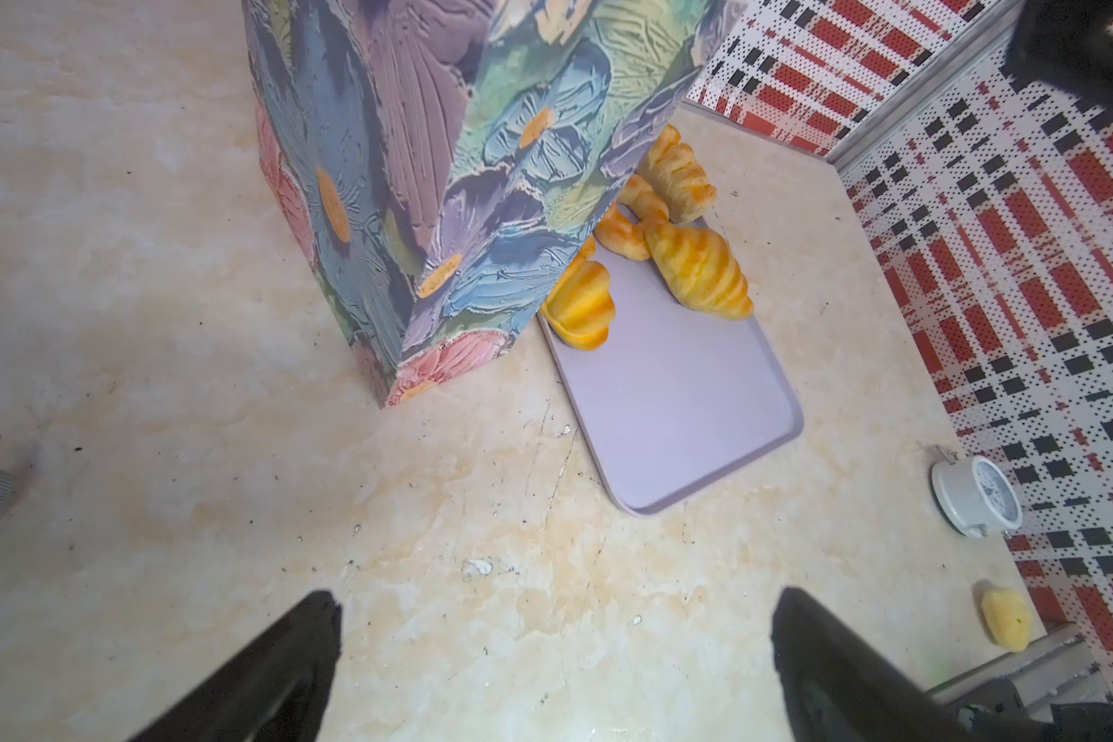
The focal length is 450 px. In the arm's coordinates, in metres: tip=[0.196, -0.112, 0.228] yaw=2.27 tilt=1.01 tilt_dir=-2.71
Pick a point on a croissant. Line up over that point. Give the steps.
Croissant: at (698, 266)
Going straight down, the gripper lands at: (410, 620)
Error right in the image: about 0.229 m
Error up in the image: about 0.285 m
Image right, in the arm's axes = (cos(yaw), sin(yaw)) = (cos(2.27), sin(2.27)) = (-0.644, 0.765)
Image up, in the arm's axes = (-sin(yaw), cos(yaw)) = (-0.765, -0.644)
Move = error right * image right + error up * image up = 0.229 * (-0.644, 0.765) + 0.285 * (-0.765, -0.644) = (-0.366, -0.008) m
New position = tip + move = (0.196, -0.112) + (-0.366, -0.008) = (-0.170, -0.120) m
Distance to move = sqrt((-0.366)^2 + (-0.008)^2) = 0.366 m
Lined up already (within 0.02 m)? 0.366 >= 0.02, so no
